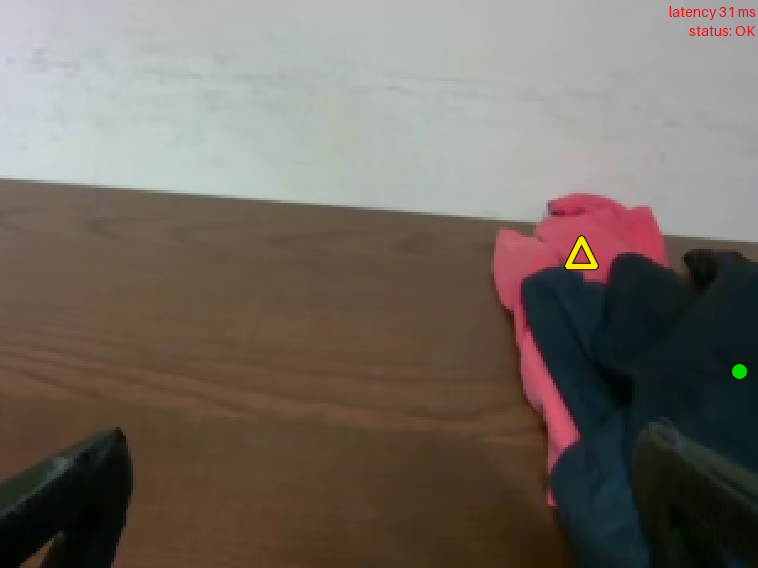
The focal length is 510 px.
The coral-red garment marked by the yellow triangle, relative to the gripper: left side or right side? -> Right
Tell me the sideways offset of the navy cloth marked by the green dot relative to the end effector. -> Right: 22.4 centimeters
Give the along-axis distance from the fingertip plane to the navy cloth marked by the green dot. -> Roughly 19.4 centimeters
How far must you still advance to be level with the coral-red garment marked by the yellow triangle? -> Roughly 37.2 centimeters
